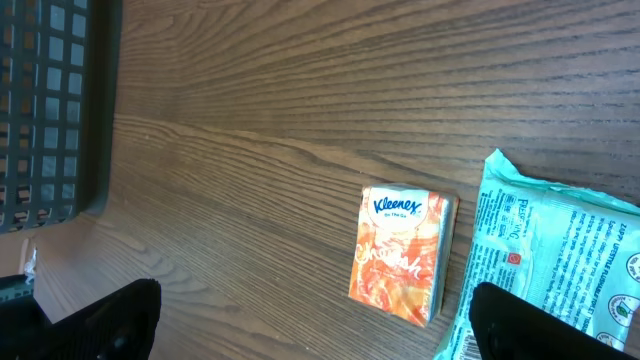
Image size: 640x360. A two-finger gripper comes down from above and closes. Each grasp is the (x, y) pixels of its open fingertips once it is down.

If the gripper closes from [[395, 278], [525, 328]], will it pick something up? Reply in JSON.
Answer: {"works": false, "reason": "finger_hits_object"}

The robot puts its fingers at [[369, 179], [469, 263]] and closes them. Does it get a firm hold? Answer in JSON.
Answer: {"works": true}

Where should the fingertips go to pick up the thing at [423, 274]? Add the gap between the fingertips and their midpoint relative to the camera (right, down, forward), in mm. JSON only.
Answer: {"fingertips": [[347, 237], [479, 265]], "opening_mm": 85, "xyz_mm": [55, 45, 202]}

